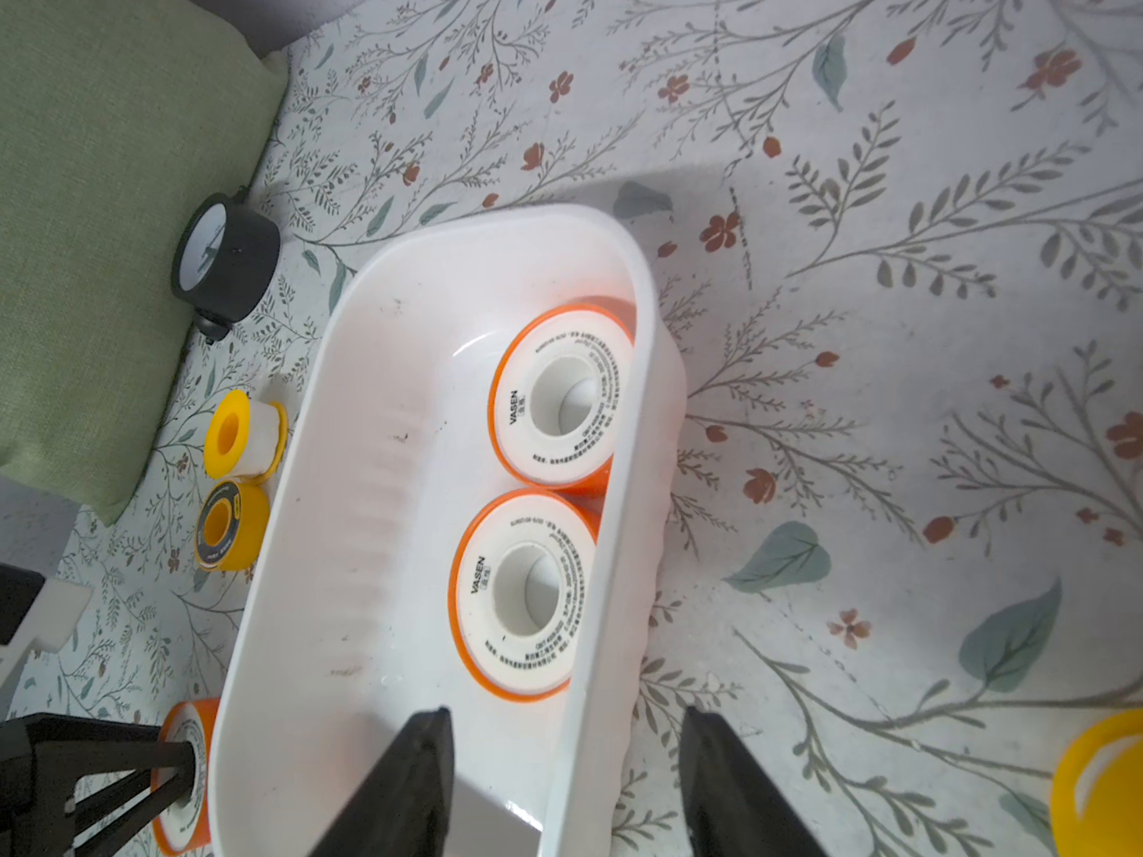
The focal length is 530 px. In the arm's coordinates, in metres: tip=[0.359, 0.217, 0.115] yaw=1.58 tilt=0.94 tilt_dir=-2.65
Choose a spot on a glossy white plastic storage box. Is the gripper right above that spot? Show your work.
Glossy white plastic storage box: pixel (338, 556)
Where the gripper would land: (727, 698)
Error right in the image: about -0.165 m
Error up in the image: about 0.050 m
Image right, in the arm's axes = (cos(yaw), sin(yaw)) = (cos(1.58), sin(1.58)) = (-0.009, 1.000)
Image up, in the arm's axes = (-sin(yaw), cos(yaw)) = (-1.000, -0.009)
Move = error right * image right + error up * image up = -0.165 * (-0.009, 1.000) + 0.050 * (-1.000, -0.009) = (-0.049, -0.165) m
Goal = tip + move = (0.359, 0.217) + (-0.049, -0.165) = (0.310, 0.052) m
Distance to move = sqrt((-0.049)^2 + (-0.165)^2) = 0.172 m
Lined up (within 0.02 m)? 0.172 >= 0.02, so no
